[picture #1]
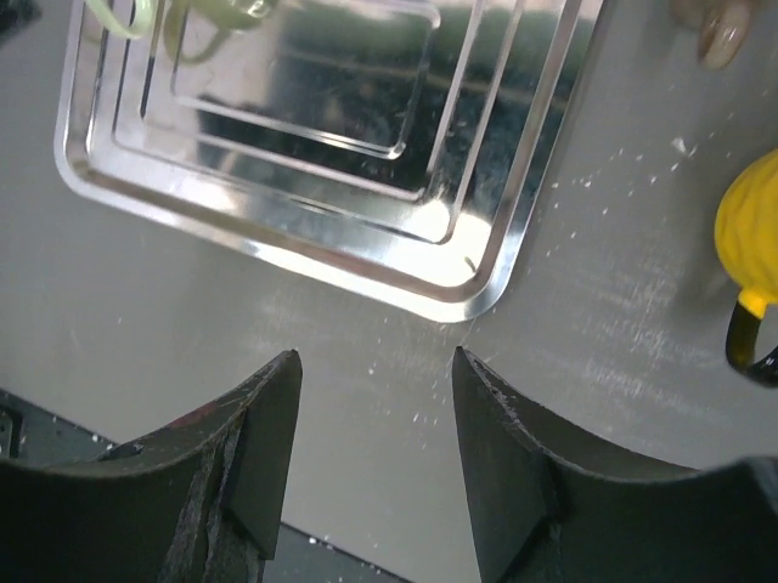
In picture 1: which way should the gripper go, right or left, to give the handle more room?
Left.
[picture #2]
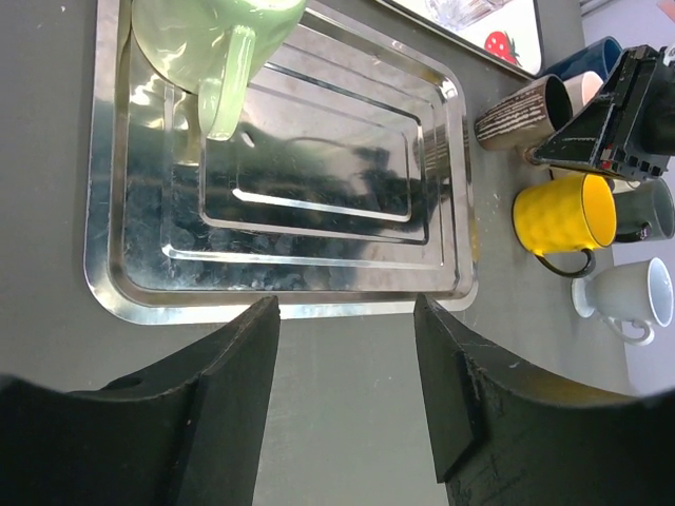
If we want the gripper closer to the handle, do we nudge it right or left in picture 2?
Left.
